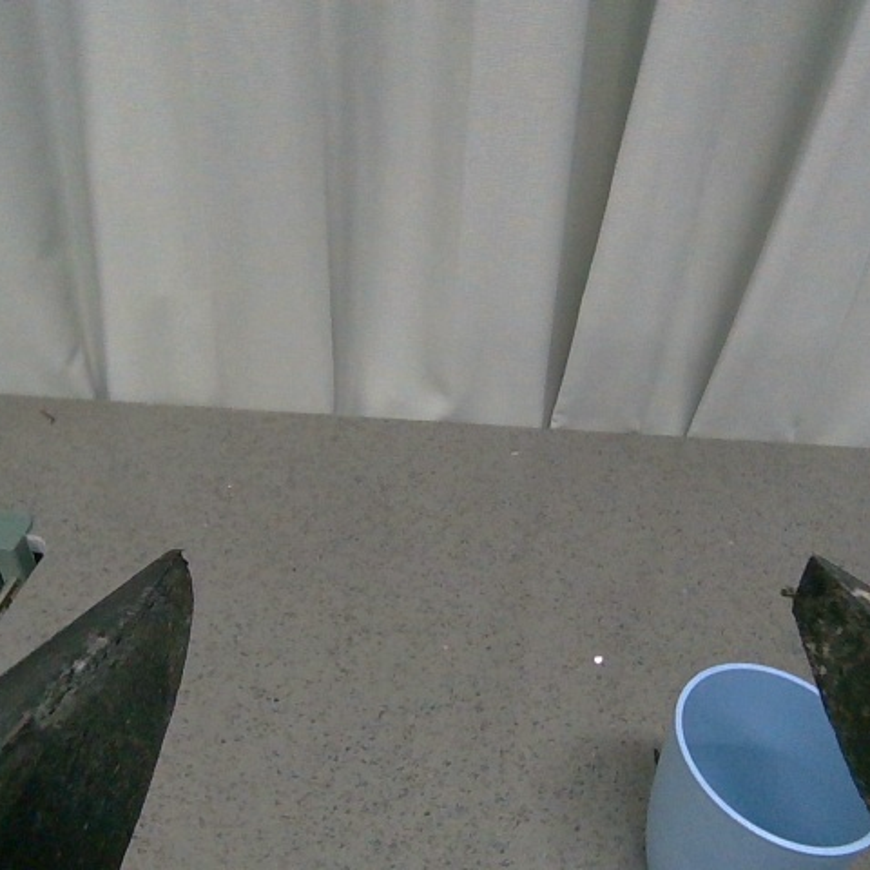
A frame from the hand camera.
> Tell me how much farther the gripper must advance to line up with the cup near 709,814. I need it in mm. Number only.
89
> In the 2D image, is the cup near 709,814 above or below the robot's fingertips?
below
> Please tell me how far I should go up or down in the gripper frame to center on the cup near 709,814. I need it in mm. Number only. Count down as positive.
183
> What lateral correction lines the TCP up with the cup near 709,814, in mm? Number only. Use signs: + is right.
97
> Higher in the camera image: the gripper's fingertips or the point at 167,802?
the gripper's fingertips
